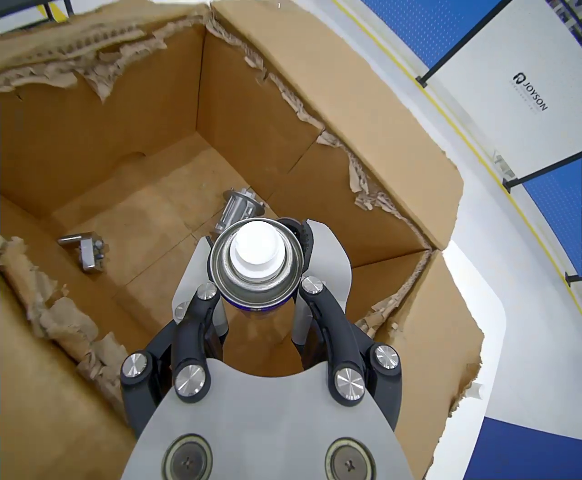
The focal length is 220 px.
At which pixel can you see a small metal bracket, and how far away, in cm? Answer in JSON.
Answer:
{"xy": [87, 250], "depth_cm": 21.6}

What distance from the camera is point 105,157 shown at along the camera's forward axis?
23.2cm

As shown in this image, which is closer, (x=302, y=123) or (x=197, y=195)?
(x=302, y=123)

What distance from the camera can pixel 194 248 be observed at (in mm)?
276

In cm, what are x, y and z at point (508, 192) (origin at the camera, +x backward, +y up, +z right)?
(-213.3, 49.9, 247.7)

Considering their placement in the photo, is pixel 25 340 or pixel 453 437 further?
pixel 453 437

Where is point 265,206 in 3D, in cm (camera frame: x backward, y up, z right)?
(-32.6, 4.6, -1.5)

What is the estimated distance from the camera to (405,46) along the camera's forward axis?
2.004 meters

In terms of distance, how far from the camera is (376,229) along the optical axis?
0.727 feet

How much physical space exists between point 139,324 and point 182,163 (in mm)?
201

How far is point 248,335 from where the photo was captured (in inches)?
10.55

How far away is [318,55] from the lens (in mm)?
211

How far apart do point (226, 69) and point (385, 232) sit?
0.224 metres

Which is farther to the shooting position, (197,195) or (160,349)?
(197,195)

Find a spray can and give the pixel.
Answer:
[255, 270]

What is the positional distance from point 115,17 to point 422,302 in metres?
0.327

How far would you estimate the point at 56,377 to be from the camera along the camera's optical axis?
3.57 inches

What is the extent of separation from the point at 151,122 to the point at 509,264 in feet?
8.748

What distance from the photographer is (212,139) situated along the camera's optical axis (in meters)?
0.311

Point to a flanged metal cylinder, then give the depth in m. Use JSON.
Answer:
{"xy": [238, 209], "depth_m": 0.258}
